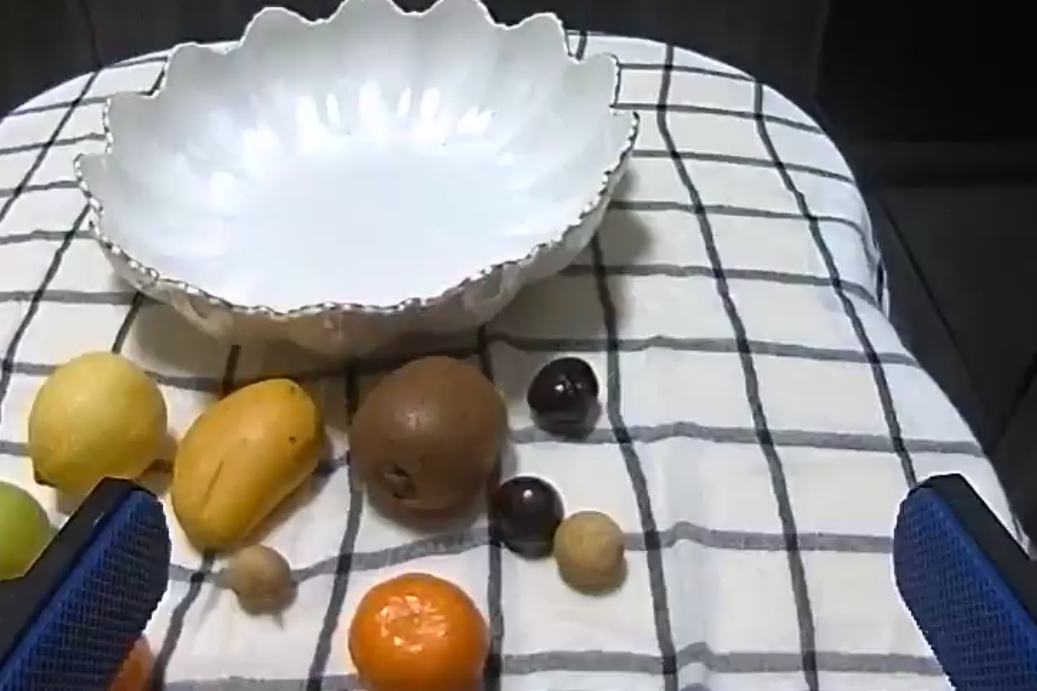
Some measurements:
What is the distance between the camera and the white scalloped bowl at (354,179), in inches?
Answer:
19.6 in.
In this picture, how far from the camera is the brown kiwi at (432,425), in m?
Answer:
0.312 m.
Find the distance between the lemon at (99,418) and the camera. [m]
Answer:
0.309 m.
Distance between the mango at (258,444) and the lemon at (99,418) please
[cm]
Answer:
6.5 cm.
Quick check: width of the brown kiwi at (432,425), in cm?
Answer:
5.6 cm.
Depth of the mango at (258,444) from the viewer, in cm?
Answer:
31.8 cm.
